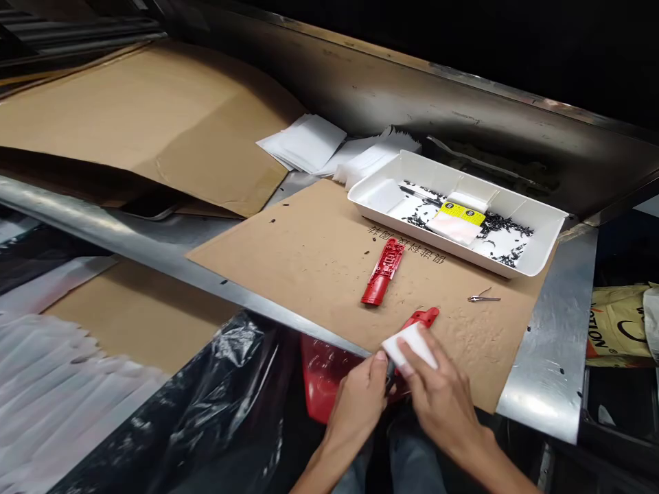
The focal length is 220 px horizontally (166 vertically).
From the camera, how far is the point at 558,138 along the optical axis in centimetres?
28.0

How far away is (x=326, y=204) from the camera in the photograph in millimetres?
507

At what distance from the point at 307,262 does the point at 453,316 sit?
0.279 m

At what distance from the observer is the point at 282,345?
0.549 m

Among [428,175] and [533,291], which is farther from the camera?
[428,175]

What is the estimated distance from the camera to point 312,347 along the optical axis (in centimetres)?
62.8

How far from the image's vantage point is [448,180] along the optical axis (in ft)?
1.353

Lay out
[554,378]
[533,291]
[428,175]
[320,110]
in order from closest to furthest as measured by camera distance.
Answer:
[554,378] → [533,291] → [428,175] → [320,110]

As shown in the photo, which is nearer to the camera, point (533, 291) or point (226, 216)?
point (533, 291)

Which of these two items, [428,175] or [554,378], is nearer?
[554,378]

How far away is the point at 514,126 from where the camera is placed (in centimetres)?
32.1

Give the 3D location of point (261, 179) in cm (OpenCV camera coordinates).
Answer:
(-12.2, -18.1, 55.1)

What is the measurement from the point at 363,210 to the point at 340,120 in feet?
1.251

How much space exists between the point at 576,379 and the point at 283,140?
798 millimetres

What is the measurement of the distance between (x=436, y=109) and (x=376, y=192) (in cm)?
26.4

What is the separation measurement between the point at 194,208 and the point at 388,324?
454 mm

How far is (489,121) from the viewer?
0.348m

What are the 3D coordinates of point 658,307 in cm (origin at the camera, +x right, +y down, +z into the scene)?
(80.3, 21.5, 29.0)

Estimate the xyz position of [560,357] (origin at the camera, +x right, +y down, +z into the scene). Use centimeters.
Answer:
(34.4, 23.9, 24.5)

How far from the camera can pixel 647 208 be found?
24.0 centimetres

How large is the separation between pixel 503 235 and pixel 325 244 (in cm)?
35.9

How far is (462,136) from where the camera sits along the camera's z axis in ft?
1.347

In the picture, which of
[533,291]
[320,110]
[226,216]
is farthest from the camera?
[320,110]
